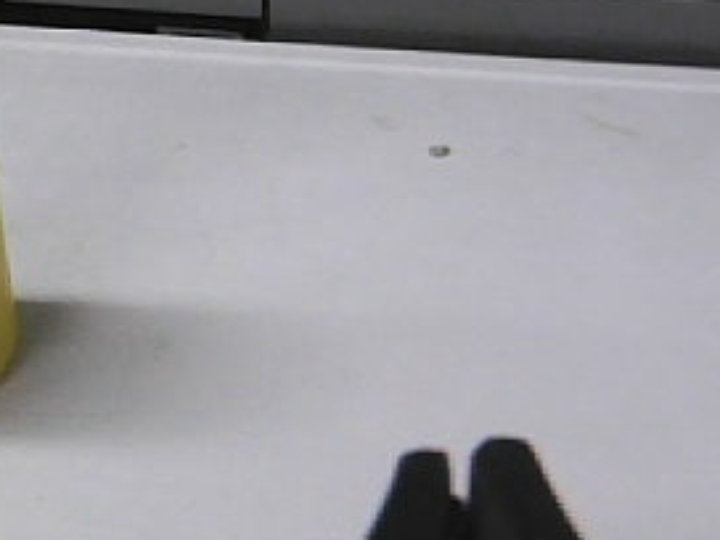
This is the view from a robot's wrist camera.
Input: Is pixel (x=303, y=149) or is pixel (x=514, y=273) the farther one from the camera?
Output: pixel (x=303, y=149)
Input: Is pixel (x=641, y=14) or is pixel (x=14, y=353) the farther one from the camera?
Output: pixel (x=641, y=14)
Input: Is pixel (x=427, y=419) or is pixel (x=371, y=242) the farther one from the camera?
Output: pixel (x=371, y=242)
Input: Please tell me the depth of pixel (x=107, y=133) as seen from the camera. [centimetres] Roughly is fine.
Output: 51 centimeters
